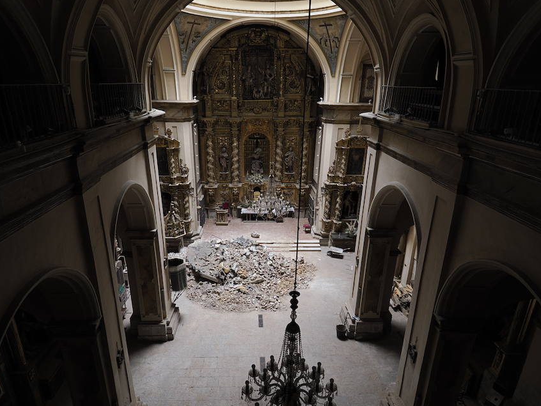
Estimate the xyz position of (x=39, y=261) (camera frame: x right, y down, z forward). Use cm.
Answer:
(-262, 67, 467)

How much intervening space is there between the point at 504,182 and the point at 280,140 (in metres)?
15.4

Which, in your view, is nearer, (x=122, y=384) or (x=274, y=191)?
(x=122, y=384)

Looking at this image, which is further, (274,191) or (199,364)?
(274,191)

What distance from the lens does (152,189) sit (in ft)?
31.5

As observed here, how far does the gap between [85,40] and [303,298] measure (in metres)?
9.20

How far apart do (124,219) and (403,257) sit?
8.80 metres

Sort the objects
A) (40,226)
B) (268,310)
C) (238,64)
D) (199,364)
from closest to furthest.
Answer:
1. (40,226)
2. (199,364)
3. (268,310)
4. (238,64)

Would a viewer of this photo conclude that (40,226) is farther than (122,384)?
No

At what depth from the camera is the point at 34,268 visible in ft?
15.0

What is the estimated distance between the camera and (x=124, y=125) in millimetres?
7353

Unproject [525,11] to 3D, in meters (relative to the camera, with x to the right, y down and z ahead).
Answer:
(3.04, -2.26, 5.31)

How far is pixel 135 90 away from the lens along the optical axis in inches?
350

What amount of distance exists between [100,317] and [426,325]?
200 inches

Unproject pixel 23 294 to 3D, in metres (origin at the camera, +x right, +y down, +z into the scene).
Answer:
(-2.58, 0.96, 4.27)

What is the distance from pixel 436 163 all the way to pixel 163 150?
39.5ft

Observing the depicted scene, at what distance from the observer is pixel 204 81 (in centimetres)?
1898

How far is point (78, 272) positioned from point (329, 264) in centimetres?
1113

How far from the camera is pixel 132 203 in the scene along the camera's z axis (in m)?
9.07

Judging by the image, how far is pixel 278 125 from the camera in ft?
65.0

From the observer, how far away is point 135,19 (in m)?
8.69

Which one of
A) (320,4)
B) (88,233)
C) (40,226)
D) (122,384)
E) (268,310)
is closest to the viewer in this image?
(40,226)

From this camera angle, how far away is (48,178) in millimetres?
4864
